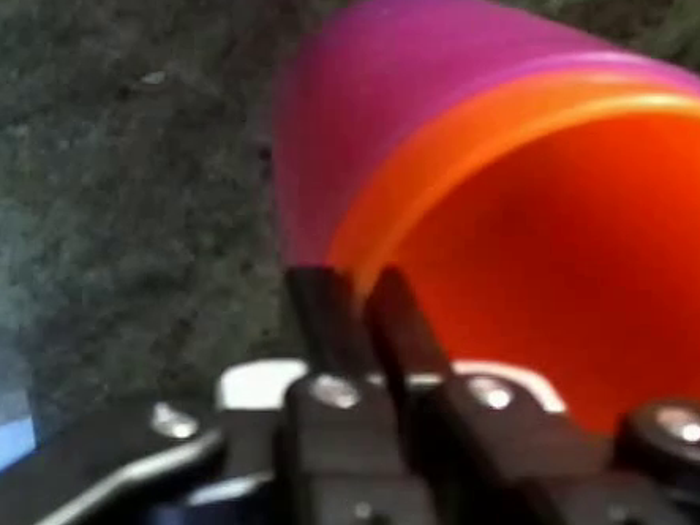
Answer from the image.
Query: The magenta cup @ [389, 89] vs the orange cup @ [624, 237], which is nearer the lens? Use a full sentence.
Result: Comparing the magenta cup @ [389, 89] with the orange cup @ [624, 237], the nearer to the camera is the magenta cup.
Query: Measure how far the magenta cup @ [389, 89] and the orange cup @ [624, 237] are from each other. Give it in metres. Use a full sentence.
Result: A straight line from the magenta cup @ [389, 89] to the orange cup @ [624, 237] would be 0.064 metres long.
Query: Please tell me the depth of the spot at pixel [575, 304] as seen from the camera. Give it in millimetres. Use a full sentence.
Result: The spot at pixel [575, 304] lies at roughly 233 millimetres from the camera.
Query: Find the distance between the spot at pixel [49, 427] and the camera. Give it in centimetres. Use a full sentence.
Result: The camera sees the spot at pixel [49, 427] at a depth of 31.0 centimetres.
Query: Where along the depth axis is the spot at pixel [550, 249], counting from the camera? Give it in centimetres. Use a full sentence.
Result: The spot at pixel [550, 249] appears at a camera distance of 24.3 centimetres.
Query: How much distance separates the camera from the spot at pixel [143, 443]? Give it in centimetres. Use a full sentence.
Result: The range from the camera to the spot at pixel [143, 443] is 11.4 centimetres.
